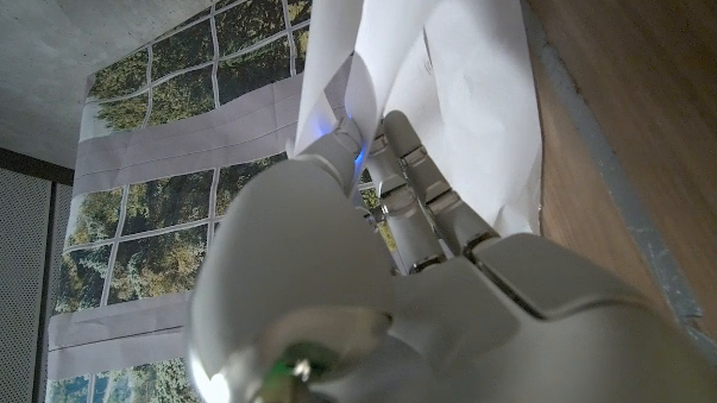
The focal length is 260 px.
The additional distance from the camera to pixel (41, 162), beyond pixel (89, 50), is 324 mm.
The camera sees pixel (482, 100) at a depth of 237 mm.
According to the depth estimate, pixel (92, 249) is 508 mm from the camera.
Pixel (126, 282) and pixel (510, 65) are 654 mm apart.
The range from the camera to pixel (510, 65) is 216 mm.
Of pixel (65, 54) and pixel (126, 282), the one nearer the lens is pixel (126, 282).
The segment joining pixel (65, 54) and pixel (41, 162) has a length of 649 mm.
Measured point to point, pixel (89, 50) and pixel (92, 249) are 637 mm apart.
